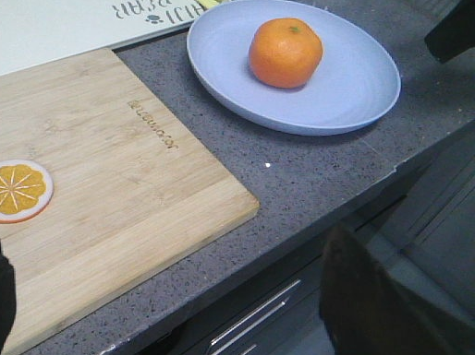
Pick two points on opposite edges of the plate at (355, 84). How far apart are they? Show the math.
Real size ≈ 21.9 cm
Opposite edges: (187, 43), (398, 92)
Size in the image = sqrt((398 - 187)^2 + (92 - 43)^2) = 217 px
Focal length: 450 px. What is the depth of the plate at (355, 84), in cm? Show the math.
Distance = focal length * real size / size in the image = 450 * 21.9 / 217 = 45.4 cm
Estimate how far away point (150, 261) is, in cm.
31.7
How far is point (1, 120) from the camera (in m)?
0.38
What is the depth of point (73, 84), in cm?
42.7
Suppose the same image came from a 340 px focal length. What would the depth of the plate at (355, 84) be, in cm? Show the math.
Distance = focal length * real size / size in the image = 340 * 21.9 / 217 = 34.3 cm
